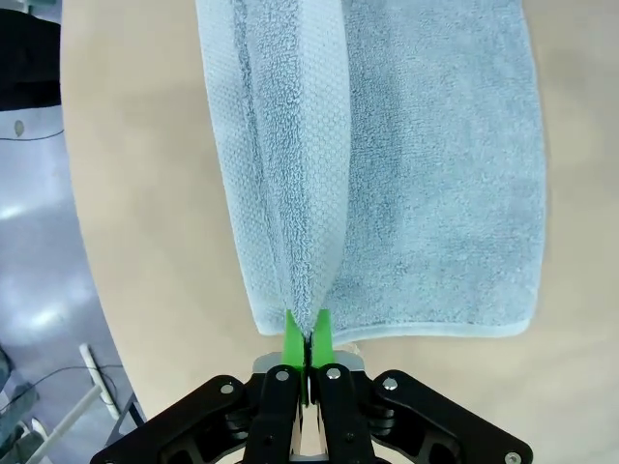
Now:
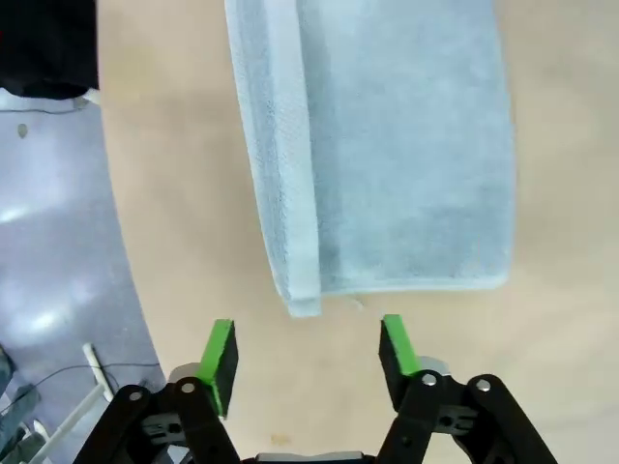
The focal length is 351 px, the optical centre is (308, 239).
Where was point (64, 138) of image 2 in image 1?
[60, 136]
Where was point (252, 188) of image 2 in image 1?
[230, 212]
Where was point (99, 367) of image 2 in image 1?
[95, 368]
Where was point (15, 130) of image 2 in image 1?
[12, 127]
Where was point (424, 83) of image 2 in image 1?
[442, 84]
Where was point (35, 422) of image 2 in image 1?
[33, 421]
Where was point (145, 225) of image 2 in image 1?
[113, 249]
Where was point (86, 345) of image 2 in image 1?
[83, 346]
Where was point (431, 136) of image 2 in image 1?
[450, 151]
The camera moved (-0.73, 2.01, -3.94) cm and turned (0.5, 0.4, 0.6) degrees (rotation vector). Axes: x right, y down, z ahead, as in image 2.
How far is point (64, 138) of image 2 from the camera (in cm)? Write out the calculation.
Match in image 1: (60, 136)
Lens distortion: too large to triangulate
Estimated depth ≈ 119.8 cm
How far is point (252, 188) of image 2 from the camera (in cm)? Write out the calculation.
Match in image 1: (230, 212)
Lens distortion: small
With the camera's turn undone = (230, 212) rotated by (-0.5, -0.4, -0.6) degrees = (227, 216)
Disparity in y = 216 - 188 = 28 px
Pixels from centre = 216 - 239 = -23 px
Depth = (focal length * move down - pixels from centre * move ahead) / disparity = (351 * 2.01 - (-23) * (-3.94)) / 28 = (705.51 - 90.62) / 28 = 614.89 / 28 = 22.0 cm
